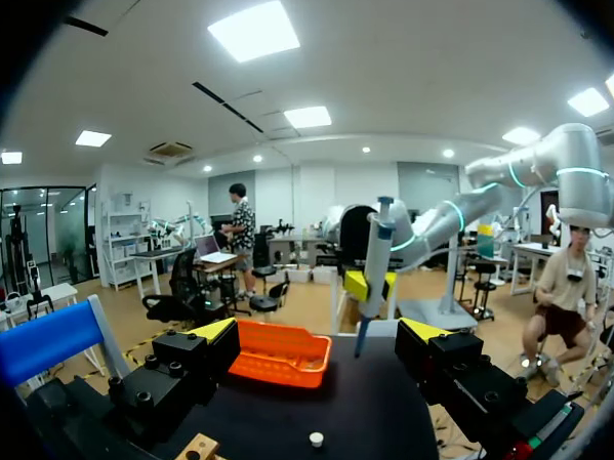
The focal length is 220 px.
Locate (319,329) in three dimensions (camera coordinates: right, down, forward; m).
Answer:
(0.124, 1.047, 2.126)

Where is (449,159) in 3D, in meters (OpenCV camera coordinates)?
(3.340, -1.737, 4.168)

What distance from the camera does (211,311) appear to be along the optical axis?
2.255m

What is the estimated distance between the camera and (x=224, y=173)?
5.947 metres

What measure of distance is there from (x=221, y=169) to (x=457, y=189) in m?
6.178

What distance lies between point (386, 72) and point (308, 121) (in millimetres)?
1509

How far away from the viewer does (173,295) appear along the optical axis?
1.347 meters

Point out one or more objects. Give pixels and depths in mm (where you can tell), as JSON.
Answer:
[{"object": "stopper", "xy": [316, 437]}, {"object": "orange tray", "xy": [280, 354], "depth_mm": 537}, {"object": "pipette", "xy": [374, 257], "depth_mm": 228}]

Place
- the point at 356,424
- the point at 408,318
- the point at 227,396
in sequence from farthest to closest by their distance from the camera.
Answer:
the point at 408,318
the point at 227,396
the point at 356,424

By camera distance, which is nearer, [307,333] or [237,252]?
[307,333]

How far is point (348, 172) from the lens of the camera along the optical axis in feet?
16.999

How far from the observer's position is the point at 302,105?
2543 millimetres

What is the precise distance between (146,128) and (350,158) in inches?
167.18

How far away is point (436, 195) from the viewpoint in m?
4.742

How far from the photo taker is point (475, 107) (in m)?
1.882

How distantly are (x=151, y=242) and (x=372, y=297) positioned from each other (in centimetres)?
520.9

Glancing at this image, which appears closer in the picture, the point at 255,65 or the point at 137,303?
the point at 255,65

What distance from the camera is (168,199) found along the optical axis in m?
4.690
